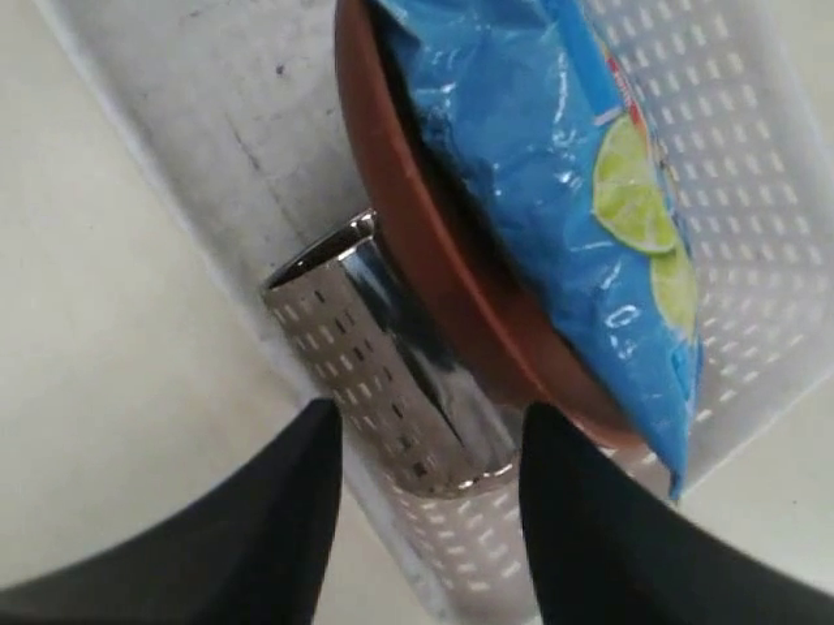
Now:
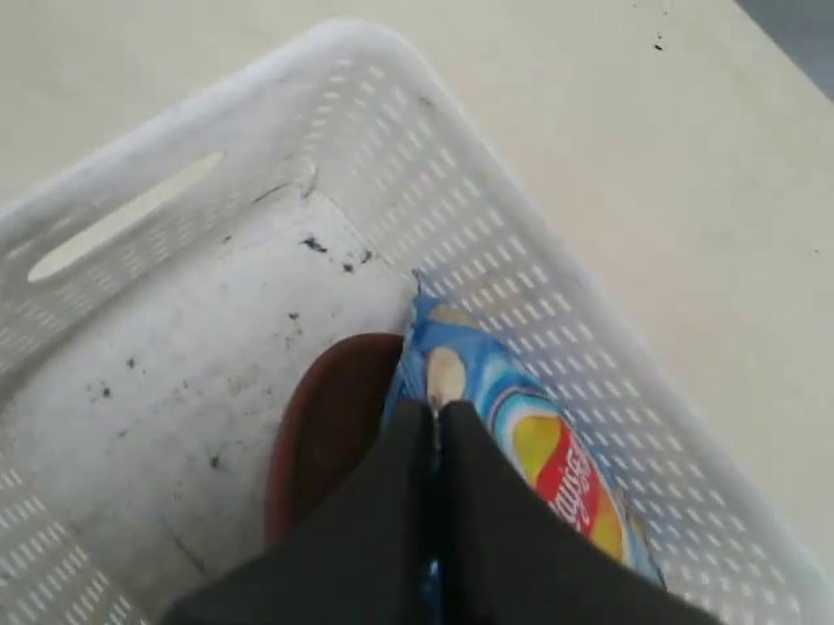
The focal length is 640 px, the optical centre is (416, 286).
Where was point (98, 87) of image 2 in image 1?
out of view
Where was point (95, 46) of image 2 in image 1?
out of view
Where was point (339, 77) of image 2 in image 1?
out of view
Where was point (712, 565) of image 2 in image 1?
[742, 261]
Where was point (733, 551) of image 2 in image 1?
[774, 232]
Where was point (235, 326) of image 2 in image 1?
out of view
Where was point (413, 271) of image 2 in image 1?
out of view
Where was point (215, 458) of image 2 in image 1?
[281, 65]
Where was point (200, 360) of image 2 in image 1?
out of view
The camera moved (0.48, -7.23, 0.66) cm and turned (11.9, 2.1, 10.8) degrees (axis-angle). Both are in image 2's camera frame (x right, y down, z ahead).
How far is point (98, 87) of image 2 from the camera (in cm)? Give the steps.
In image 1: out of view, so can't triangulate
Depth by eye ≈ 21.7 cm
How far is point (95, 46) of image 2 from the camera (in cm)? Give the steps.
In image 1: out of view, so can't triangulate
Depth by eye ≈ 21.9 cm
